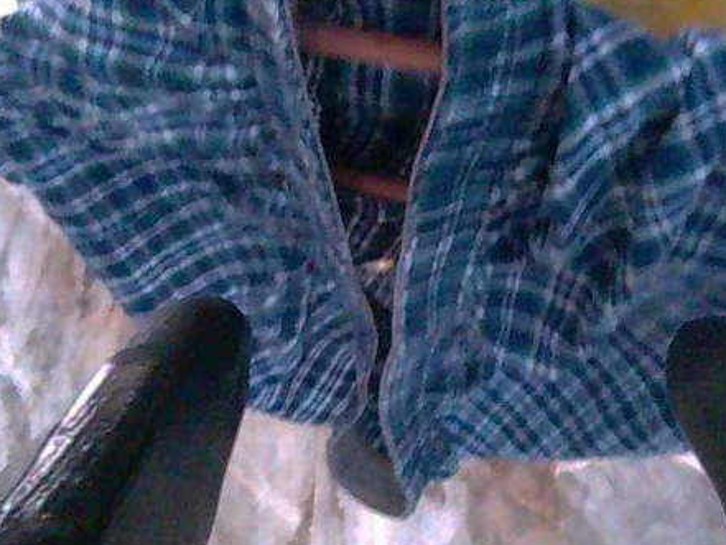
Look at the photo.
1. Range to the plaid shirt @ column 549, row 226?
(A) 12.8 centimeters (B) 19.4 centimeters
B
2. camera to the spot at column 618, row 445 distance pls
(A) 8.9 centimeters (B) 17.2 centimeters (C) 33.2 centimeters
C
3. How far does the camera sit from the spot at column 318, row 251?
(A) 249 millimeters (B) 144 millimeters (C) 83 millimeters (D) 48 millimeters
A
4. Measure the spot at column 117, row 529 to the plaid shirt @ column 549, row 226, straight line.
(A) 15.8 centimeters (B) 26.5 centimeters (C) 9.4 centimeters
A
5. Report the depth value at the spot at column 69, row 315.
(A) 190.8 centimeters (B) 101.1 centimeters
B
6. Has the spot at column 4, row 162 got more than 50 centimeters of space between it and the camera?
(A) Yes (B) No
B
